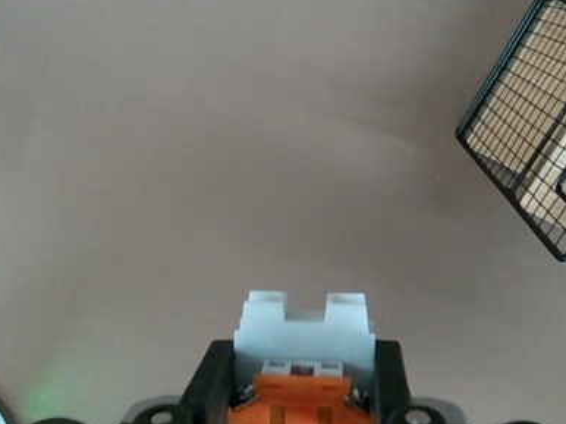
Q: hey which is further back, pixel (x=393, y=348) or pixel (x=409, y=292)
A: pixel (x=409, y=292)
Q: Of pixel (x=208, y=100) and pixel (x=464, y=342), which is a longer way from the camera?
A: pixel (x=464, y=342)
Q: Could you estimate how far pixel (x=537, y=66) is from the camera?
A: ~44.6 cm
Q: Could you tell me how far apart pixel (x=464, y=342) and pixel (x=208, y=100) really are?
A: ~39.0 cm
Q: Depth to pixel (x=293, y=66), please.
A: ~52.4 cm
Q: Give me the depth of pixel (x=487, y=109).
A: ~50.7 cm
